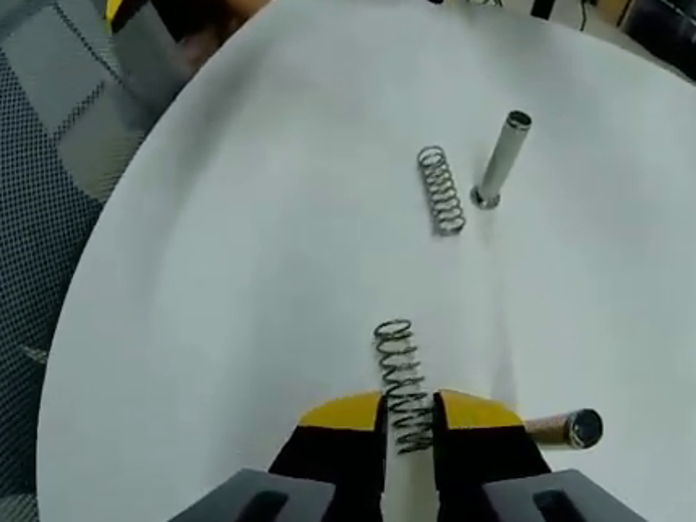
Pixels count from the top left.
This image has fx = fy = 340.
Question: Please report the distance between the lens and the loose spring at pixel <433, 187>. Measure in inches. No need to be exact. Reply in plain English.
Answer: Along the camera's viewing axis, the loose spring at pixel <433, 187> is 7 in out.

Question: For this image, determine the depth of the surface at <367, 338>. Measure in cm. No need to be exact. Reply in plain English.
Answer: Seen from the camera, the surface at <367, 338> lies at a depth of 14 cm.

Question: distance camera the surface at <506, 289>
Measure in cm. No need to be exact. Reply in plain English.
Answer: Measured from the camera, the surface at <506, 289> is 15 cm away.

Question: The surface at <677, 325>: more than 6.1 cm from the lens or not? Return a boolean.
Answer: true

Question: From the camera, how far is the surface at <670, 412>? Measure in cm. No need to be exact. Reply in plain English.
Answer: In this image, the depth of the surface at <670, 412> is roughly 10 cm.

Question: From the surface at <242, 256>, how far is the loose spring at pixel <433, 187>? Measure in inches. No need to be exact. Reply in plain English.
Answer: The straight-line distance between the surface at <242, 256> and the loose spring at pixel <433, 187> is 4 in.

